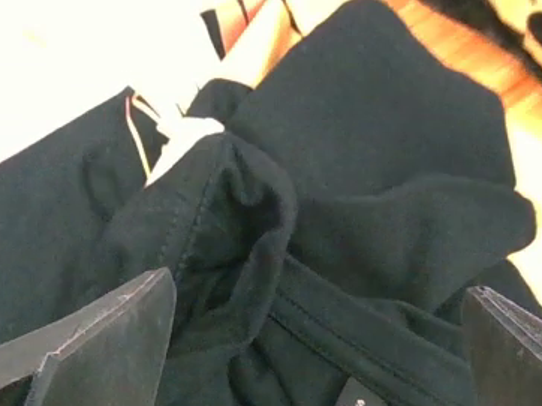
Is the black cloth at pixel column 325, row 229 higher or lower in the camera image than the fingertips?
higher
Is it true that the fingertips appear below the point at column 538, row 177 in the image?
yes
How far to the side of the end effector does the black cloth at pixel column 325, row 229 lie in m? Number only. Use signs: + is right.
0.002
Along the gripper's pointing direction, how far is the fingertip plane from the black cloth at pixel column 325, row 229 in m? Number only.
0.053
